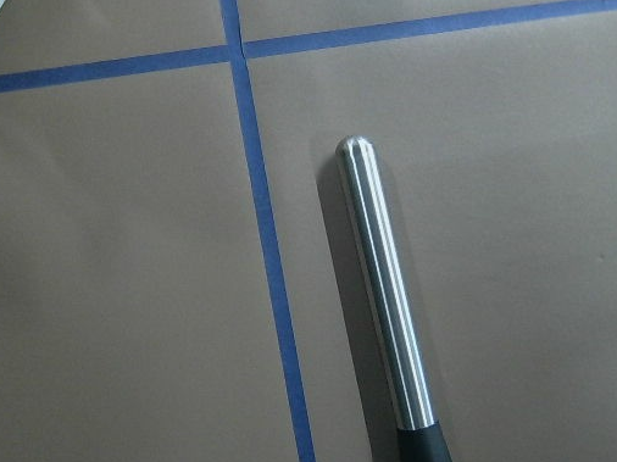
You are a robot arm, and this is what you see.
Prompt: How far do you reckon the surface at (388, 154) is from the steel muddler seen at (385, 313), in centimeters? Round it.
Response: About 10 cm.

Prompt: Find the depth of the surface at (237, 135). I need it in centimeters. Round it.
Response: About 34 cm.

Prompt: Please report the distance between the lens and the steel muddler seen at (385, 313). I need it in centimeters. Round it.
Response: About 33 cm.

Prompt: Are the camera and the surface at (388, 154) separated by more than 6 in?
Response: Yes.

